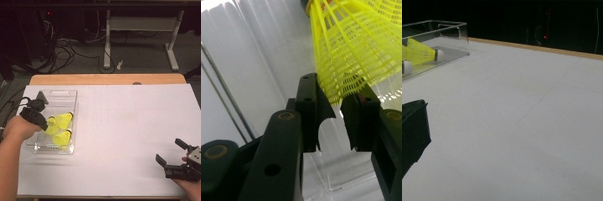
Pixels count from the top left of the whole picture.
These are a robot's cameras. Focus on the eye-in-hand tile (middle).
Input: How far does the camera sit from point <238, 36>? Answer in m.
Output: 0.130 metres, roughly.
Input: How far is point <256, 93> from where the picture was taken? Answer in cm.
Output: The depth is 14.0 centimetres.
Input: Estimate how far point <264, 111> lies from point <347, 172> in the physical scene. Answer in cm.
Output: Roughly 8.9 centimetres.
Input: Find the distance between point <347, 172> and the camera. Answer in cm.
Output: Depth: 15.6 centimetres.
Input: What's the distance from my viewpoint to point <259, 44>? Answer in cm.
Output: About 13.1 centimetres from the camera.
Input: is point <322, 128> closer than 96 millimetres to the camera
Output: No
